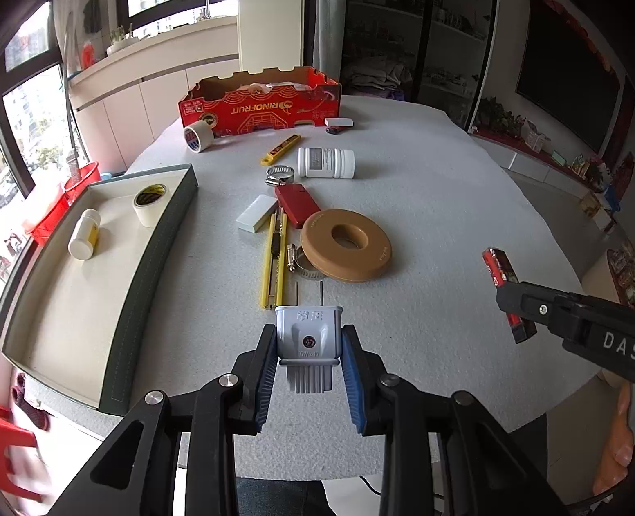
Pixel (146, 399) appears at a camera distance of 5.9 centimetres.
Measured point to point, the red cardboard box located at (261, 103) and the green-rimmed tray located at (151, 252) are 32.4 centimetres apart.
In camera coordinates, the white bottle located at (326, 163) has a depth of 29.1 centimetres.
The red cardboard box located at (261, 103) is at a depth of 37.3 centimetres.
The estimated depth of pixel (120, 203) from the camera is 27.5 centimetres.
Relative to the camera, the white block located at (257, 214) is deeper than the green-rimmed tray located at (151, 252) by 5.8 centimetres.
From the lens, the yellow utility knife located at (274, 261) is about 22.4 centimetres away.
